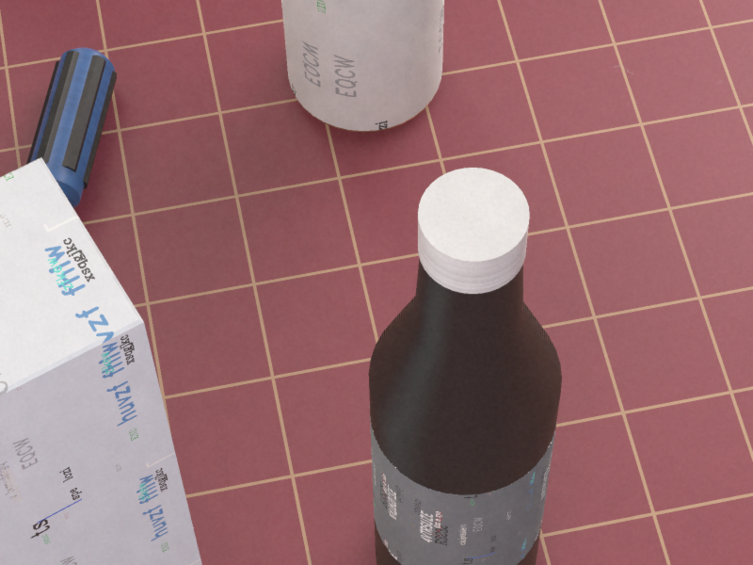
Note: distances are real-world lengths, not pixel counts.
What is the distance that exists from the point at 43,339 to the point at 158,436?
60 millimetres

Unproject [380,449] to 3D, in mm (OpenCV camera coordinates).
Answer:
(1, 53, 613)

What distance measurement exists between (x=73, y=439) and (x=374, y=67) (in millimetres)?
341

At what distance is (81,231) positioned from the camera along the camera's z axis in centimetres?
45.1

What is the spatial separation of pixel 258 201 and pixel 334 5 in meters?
0.099

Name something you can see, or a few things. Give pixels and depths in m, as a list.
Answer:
- screwdriver [73, 119]: 0.792 m

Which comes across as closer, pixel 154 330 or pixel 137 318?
pixel 137 318

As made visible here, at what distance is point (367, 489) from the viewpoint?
73.2cm

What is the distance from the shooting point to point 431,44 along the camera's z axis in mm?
784

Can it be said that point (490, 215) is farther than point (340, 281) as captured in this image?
No

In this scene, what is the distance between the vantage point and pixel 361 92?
2.581 ft

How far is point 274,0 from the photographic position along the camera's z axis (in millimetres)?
853

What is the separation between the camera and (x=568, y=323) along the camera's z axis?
2.517 ft

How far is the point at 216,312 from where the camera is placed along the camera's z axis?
77.2 cm

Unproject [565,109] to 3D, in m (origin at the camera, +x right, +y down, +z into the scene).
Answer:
(0.080, -0.073, 0.820)

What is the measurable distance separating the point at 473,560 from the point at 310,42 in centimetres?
23.2

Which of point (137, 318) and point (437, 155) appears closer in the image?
point (137, 318)

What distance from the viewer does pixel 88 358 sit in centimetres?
43.8
